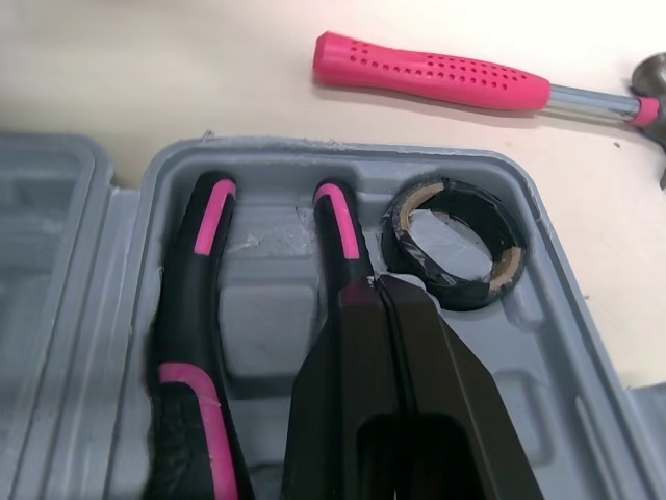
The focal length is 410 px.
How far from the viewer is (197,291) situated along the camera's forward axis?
104 millimetres

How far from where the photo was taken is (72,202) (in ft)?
0.370

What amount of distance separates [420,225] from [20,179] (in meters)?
0.123

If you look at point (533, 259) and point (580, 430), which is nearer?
point (580, 430)

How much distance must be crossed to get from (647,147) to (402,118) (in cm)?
12.8

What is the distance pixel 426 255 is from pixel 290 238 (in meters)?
0.042

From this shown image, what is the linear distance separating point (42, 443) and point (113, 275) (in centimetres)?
4.0

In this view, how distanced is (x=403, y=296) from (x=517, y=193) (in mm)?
84

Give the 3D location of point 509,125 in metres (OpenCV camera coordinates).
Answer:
(0.082, -0.059, 0.194)

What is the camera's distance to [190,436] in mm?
82

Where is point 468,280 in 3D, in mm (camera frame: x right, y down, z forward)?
(40, 9, 124)

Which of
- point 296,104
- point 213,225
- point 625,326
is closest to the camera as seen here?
point 213,225

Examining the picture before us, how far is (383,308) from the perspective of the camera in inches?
2.94

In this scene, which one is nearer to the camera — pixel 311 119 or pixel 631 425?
pixel 631 425

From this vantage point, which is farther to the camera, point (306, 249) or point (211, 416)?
point (306, 249)

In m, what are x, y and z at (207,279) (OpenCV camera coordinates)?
(-0.033, 0.007, 0.108)

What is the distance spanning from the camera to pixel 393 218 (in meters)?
0.130

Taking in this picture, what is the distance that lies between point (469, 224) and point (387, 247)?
0.109 feet

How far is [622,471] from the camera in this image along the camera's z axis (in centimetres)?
10.1

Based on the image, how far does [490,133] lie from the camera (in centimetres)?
19.0

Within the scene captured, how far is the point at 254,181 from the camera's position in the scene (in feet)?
0.442

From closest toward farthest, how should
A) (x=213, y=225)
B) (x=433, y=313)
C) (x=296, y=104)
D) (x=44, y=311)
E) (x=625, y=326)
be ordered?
1. (x=433, y=313)
2. (x=44, y=311)
3. (x=213, y=225)
4. (x=625, y=326)
5. (x=296, y=104)

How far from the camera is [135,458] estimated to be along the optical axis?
0.087 metres
